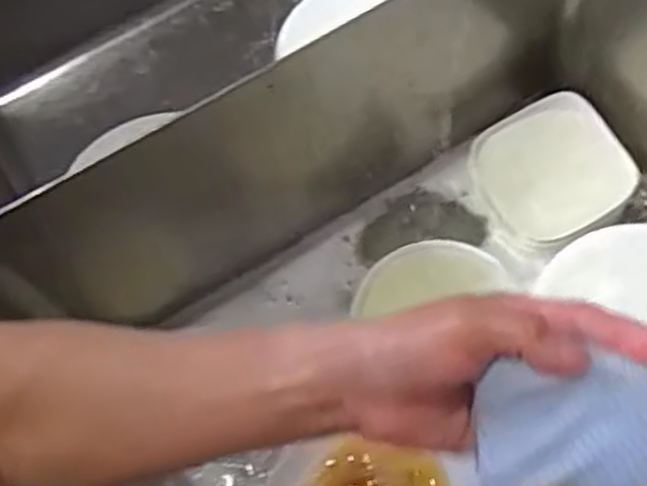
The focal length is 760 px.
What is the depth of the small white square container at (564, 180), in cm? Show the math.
Endpoints: (488, 217), (620, 143)
Real size ≈ 16.5 cm
Apparent size = √((620 − 488)² + (217 − 143)²) = 151 px
Distance = focal length × real size / apparent size = 760 × 16.5 / 151 = 83.0 cm
